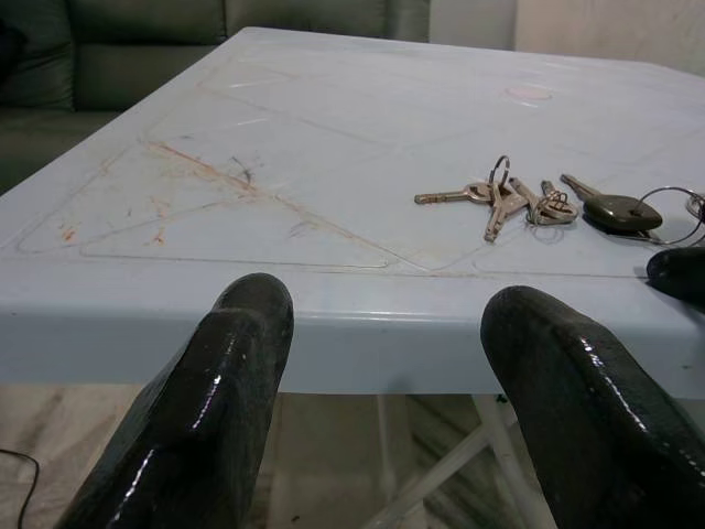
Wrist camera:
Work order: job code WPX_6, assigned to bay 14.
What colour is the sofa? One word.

Green

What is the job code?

WPX_6

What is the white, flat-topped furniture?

a table

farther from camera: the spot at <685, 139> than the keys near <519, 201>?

Yes

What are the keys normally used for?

opening locks

